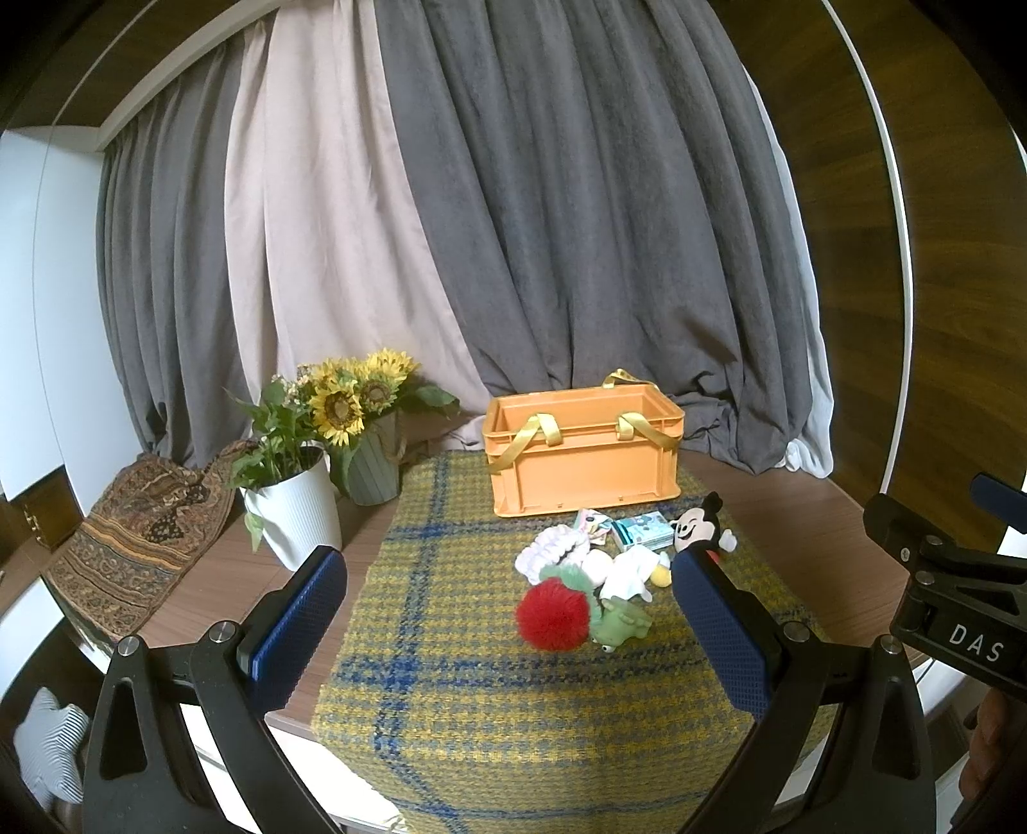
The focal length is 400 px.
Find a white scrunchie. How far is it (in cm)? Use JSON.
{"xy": [552, 549], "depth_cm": 43.9}
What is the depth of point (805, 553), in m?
0.400
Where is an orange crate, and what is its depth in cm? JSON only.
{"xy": [581, 459], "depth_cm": 55.9}
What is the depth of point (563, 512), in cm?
59.0
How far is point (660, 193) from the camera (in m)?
0.541
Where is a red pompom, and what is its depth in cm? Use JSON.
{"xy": [554, 614], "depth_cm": 34.3}
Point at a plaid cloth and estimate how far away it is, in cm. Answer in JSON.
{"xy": [450, 674], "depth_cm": 33.4}
